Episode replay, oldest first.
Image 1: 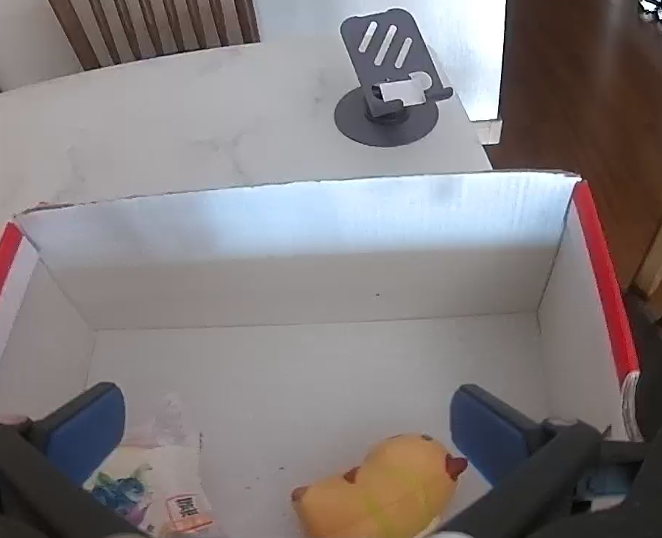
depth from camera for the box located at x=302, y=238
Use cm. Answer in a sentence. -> In camera coordinates, the box located at x=302, y=238 has a depth of 25.7cm.
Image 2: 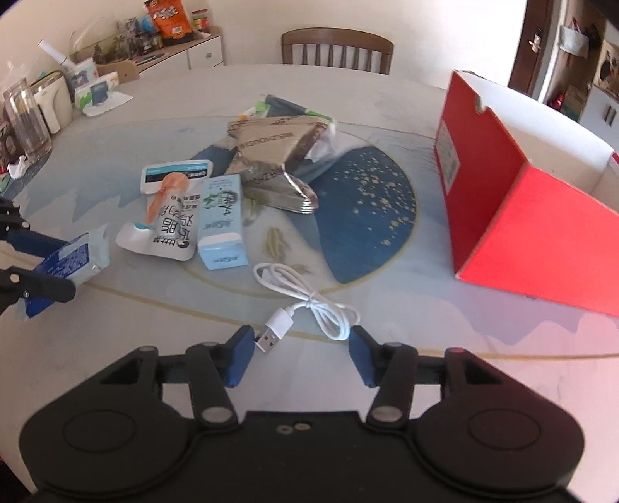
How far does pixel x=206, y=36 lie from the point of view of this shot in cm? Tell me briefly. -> In camera coordinates, pixel x=206, y=36 has a depth of 85.5cm.
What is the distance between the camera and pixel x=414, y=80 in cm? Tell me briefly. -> The distance between the lens and pixel x=414, y=80 is 99.3cm.
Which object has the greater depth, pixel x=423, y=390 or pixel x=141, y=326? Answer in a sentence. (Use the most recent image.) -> As for pixel x=423, y=390 and pixel x=141, y=326, the farther away is pixel x=141, y=326.
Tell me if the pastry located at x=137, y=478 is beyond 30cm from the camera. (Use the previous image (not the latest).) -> no
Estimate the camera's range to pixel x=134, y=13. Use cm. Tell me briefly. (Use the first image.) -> From the lens, pixel x=134, y=13 is about 107.6cm away.
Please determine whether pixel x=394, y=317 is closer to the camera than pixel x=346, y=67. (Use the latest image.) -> yes
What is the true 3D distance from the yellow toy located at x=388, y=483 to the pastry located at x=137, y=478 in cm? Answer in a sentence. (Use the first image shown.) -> The real-world distance between the yellow toy located at x=388, y=483 and the pastry located at x=137, y=478 is approximately 11.1cm.
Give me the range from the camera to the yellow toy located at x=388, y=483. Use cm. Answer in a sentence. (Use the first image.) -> Along the camera's viewing axis, the yellow toy located at x=388, y=483 is 21.4cm out.
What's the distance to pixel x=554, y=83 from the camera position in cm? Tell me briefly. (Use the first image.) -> The distance from the camera to pixel x=554, y=83 is 164.2cm.
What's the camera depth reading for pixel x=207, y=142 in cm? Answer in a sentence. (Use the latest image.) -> Relative to the camera, pixel x=207, y=142 sits at a depth of 31.6cm.
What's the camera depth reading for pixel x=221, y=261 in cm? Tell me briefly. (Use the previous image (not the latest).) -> The camera sees pixel x=221, y=261 at a depth of 27.1cm.
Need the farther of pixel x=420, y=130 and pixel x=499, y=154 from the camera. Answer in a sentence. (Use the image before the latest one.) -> Of pixel x=420, y=130 and pixel x=499, y=154, the one farther from the camera is pixel x=499, y=154.
